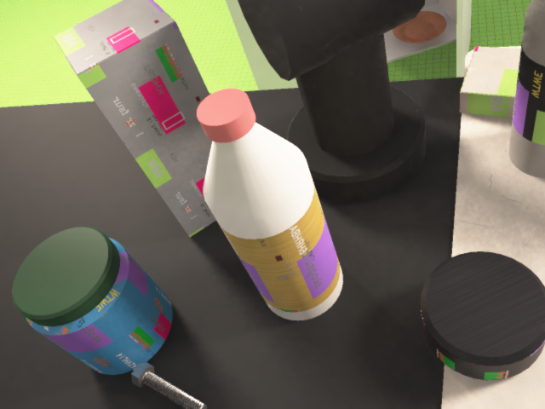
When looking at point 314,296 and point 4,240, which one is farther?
point 4,240

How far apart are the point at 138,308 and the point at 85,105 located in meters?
0.384

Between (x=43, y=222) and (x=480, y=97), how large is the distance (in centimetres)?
46.2

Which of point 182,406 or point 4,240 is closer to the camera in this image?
point 182,406

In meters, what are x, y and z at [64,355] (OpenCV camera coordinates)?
(-0.177, 0.129, 0.452)

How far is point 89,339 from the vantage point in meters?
0.372

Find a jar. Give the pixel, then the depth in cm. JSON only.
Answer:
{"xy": [93, 300], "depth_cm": 35.6}

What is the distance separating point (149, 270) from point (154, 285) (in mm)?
63

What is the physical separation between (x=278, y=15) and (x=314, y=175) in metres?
0.166

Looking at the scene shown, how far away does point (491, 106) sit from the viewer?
18.67 inches

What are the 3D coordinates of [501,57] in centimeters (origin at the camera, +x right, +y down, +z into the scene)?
(22.4, -14.4, 49.0)

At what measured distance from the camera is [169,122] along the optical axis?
0.407 meters

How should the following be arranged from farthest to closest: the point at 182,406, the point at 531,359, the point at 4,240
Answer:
the point at 4,240, the point at 182,406, the point at 531,359

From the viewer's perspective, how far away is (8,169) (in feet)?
2.100

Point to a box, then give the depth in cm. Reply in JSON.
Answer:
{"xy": [148, 98], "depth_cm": 38.6}

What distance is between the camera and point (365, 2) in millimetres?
337

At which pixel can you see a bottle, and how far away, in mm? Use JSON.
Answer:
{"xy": [268, 209], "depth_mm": 305}

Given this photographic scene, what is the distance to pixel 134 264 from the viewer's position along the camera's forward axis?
1.306 ft

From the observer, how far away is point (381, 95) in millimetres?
419

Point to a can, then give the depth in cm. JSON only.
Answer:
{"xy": [485, 315], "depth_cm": 33.3}

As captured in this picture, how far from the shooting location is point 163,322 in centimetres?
42.3
